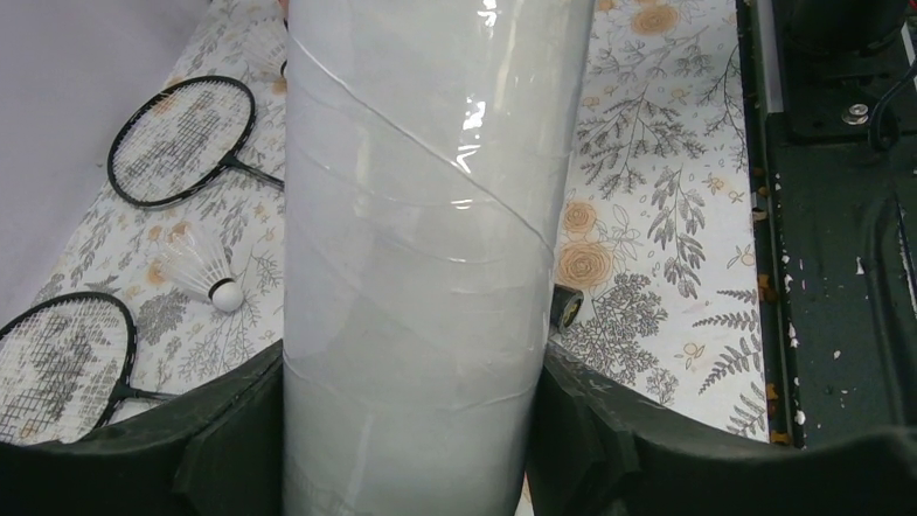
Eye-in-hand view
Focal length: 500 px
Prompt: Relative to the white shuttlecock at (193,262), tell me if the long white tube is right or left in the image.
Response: Right

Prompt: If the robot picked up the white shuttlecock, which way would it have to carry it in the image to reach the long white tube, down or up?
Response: Up

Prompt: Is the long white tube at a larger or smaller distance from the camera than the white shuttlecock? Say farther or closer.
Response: Closer

